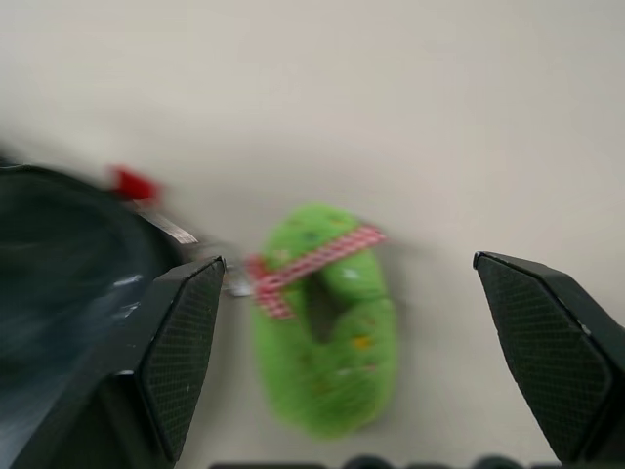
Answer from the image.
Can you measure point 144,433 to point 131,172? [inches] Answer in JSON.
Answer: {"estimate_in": 5.9}
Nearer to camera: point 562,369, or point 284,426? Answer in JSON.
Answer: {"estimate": "point 562,369"}
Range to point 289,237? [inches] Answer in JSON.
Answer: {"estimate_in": 5.9}
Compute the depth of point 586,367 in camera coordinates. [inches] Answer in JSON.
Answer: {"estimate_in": 2.5}
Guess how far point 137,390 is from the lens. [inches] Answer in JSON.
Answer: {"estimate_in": 2.3}
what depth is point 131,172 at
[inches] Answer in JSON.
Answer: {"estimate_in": 7.3}
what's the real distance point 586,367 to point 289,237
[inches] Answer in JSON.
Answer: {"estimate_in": 4.1}
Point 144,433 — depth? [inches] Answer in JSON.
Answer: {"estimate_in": 2.5}
